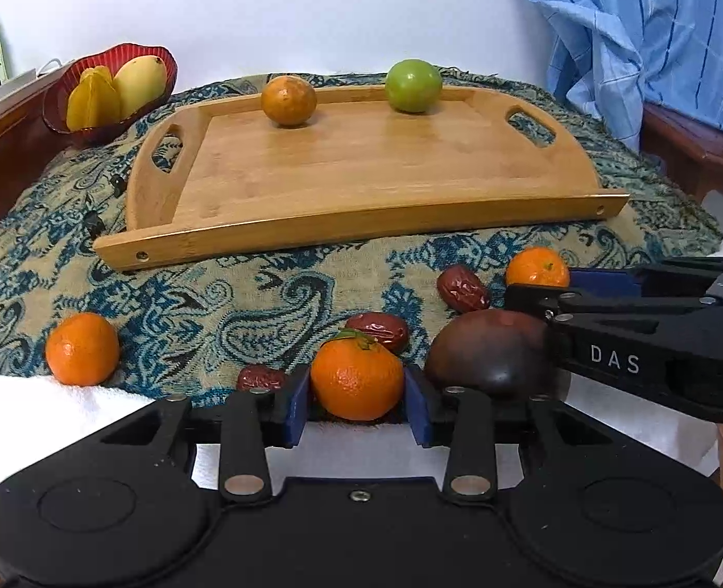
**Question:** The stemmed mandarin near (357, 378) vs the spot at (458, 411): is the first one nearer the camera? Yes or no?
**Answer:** no

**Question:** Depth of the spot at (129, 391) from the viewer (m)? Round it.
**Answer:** 0.17 meters

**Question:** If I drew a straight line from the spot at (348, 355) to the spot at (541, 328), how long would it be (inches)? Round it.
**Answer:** 3 inches

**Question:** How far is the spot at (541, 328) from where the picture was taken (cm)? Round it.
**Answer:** 15 centimeters

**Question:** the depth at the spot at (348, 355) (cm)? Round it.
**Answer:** 14 centimeters

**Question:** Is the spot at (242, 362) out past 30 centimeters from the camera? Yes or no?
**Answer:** no

